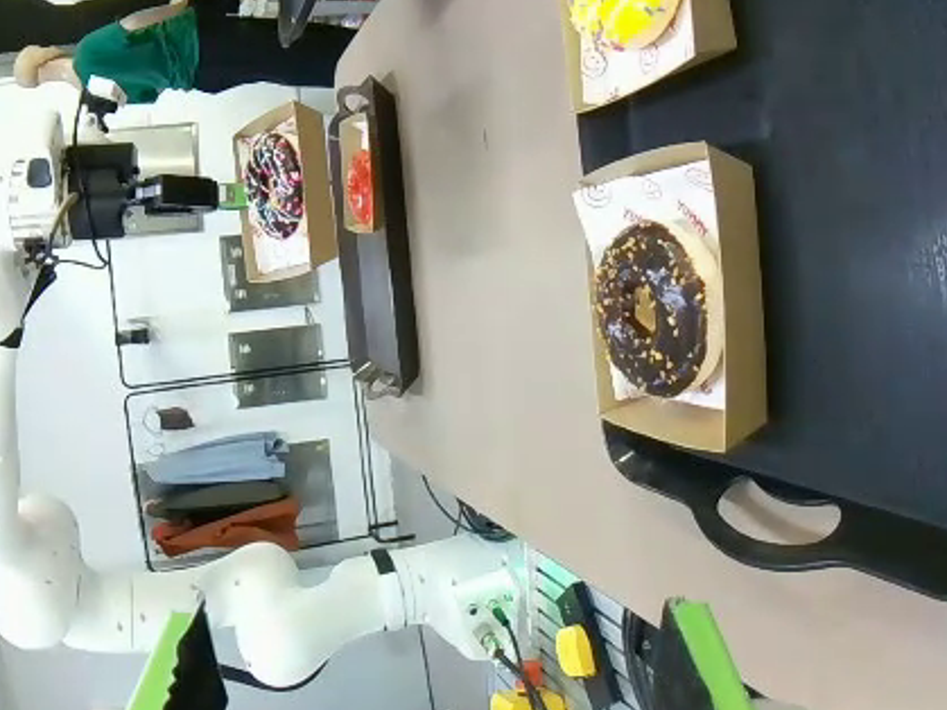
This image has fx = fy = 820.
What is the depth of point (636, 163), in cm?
40.3
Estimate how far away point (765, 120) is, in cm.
34.3
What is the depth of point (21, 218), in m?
0.655
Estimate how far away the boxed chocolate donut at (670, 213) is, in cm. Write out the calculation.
Physical size ~ 14.6 cm
Opposite edges: (661, 151), (681, 444)
Apparent size = sqrt((681 - 661)**2 + (444 - 151)**2) = 294 px
Distance = focal length * physical size / apparent size = 820 * 14.6 / 294 = 40.7 cm
